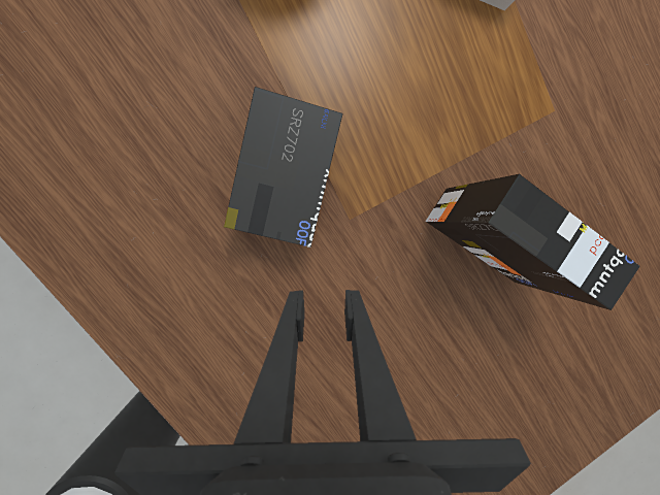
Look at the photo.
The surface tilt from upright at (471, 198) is 0°.
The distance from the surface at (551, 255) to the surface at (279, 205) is 8.8 inches.
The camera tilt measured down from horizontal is 81°.
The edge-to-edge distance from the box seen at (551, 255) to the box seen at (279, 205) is 4.7 inches.
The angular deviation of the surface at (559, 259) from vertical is 90°.
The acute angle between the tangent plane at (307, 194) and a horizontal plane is 0°.
